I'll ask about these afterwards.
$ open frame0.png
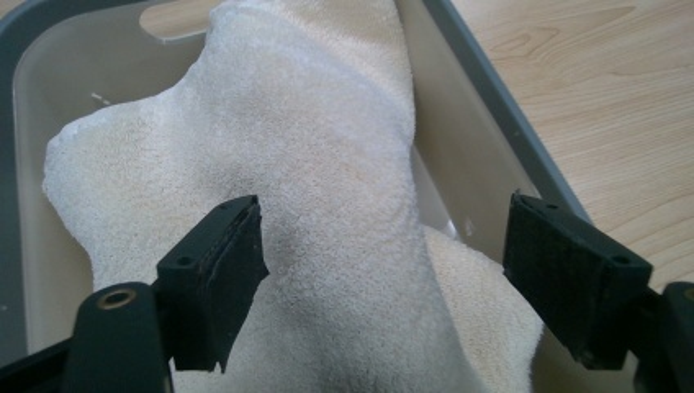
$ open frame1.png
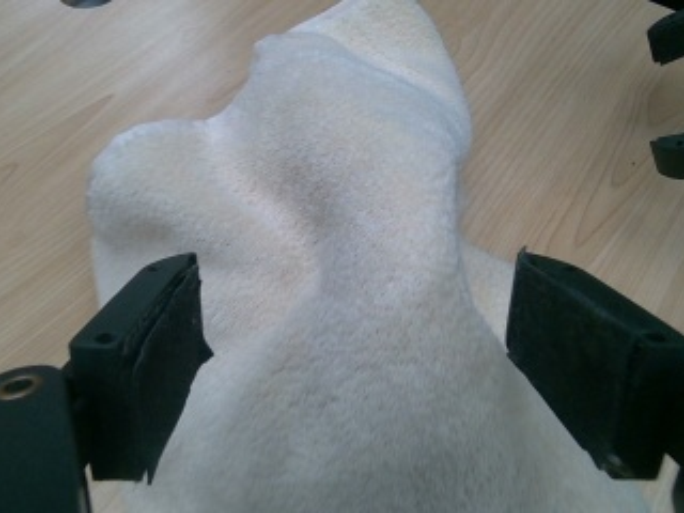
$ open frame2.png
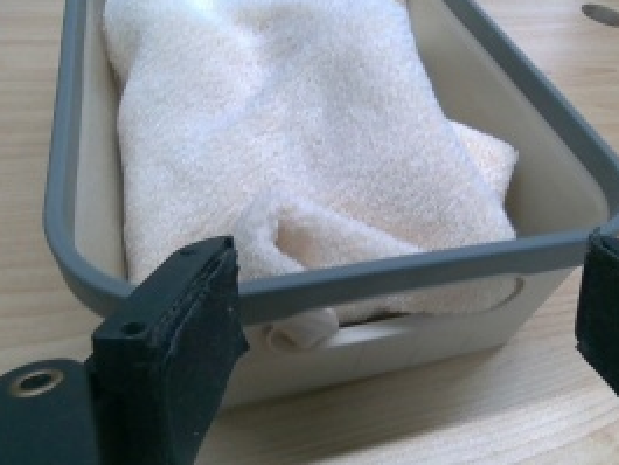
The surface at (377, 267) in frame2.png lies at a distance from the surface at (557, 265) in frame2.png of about 2.6 inches.
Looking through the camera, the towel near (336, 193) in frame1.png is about 5.8 inches away.
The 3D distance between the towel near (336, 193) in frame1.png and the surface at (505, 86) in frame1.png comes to 8.3 inches.
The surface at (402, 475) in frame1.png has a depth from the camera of 4.5 inches.
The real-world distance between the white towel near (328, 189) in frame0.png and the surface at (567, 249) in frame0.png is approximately 2.6 inches.
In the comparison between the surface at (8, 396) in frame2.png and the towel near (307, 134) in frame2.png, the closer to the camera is the surface at (8, 396) in frame2.png.
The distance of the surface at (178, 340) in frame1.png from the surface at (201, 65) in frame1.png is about 10.4 inches.
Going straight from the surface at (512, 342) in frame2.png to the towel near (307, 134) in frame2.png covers 5.4 inches.
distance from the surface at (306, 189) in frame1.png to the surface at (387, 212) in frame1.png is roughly 1.3 inches
